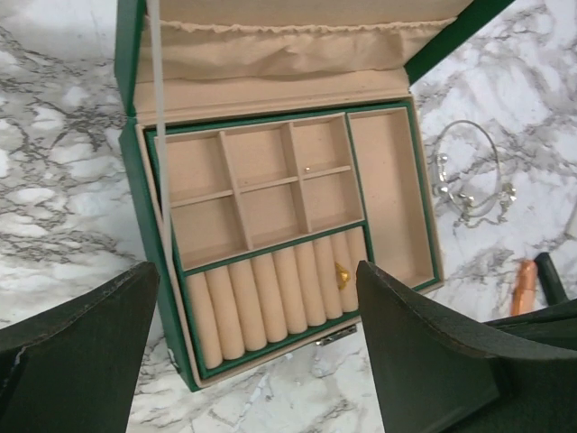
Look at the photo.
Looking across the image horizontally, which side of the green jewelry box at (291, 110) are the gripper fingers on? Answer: left
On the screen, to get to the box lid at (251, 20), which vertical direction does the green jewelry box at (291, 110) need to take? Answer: up
